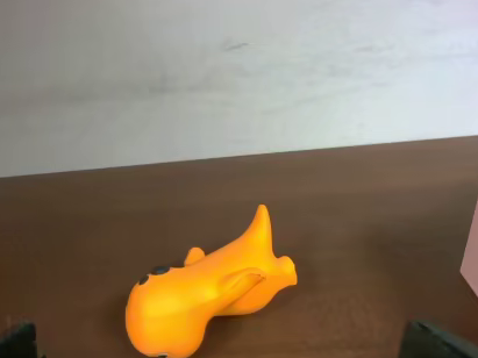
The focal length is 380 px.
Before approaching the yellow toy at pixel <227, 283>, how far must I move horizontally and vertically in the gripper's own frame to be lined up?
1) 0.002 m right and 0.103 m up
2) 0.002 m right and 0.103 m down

2

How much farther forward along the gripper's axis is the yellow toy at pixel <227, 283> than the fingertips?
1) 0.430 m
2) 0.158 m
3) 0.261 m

2

